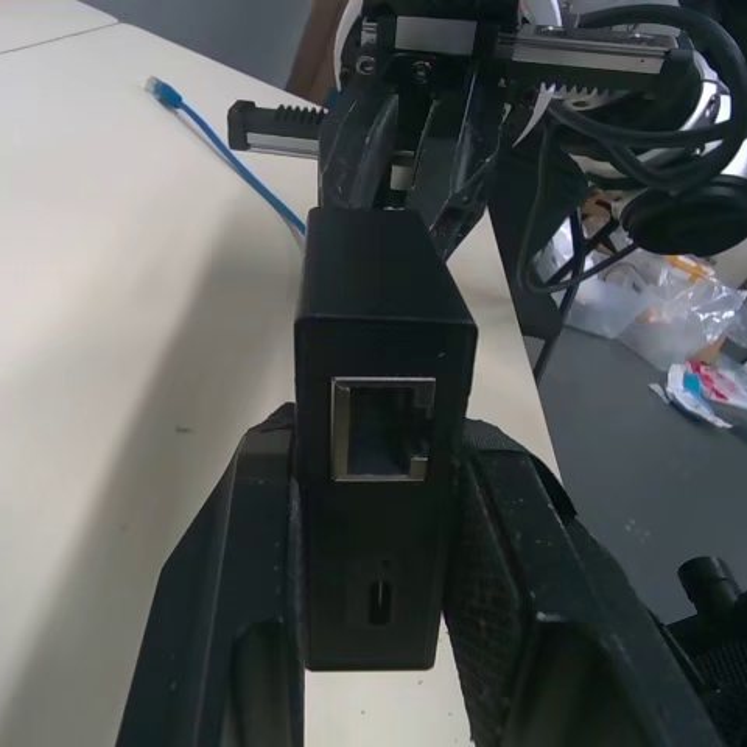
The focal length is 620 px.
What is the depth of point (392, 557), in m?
0.077
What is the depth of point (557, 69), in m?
0.192
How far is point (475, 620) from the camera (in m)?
0.070
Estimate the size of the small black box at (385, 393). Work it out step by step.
Physical size ≈ 7.1 cm
Edge pixels: (385, 210), (385, 668)
Size in the image = 668 - 210 = 458 px
